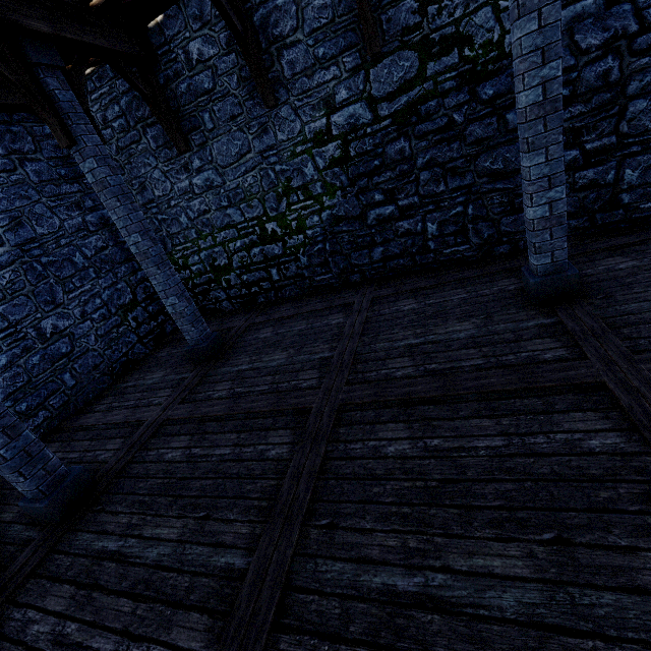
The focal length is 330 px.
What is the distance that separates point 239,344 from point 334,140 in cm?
451

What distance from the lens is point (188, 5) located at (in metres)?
5.89

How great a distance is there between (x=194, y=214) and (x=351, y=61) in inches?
185

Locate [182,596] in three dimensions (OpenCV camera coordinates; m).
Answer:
(-1.16, 2.20, 2.64)

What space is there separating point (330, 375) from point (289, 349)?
1.46m

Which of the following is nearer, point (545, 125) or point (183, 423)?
point (545, 125)

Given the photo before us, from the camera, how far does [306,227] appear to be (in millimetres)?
7430

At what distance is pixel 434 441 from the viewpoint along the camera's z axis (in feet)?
10.2

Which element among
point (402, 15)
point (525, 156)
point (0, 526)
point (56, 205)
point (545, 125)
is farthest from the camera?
point (56, 205)

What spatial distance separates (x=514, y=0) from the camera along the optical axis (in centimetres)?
315

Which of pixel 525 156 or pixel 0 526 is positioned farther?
pixel 0 526

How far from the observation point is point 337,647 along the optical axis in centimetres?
203

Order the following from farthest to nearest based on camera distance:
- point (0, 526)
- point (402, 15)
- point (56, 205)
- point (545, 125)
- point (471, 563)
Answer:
point (56, 205)
point (402, 15)
point (0, 526)
point (545, 125)
point (471, 563)

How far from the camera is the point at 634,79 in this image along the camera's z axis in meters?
4.62

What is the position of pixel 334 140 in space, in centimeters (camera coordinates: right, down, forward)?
(17, -363, 640)

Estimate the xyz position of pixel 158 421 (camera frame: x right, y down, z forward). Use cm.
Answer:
(-265, 152, 516)

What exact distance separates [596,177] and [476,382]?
4.42 meters

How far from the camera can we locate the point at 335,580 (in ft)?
7.75

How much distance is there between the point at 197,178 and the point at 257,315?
11.3ft

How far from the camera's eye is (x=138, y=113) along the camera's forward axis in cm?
709

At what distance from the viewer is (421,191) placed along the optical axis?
20.5 feet

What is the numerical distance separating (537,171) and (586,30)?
302 cm

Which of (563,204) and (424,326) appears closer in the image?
(563,204)
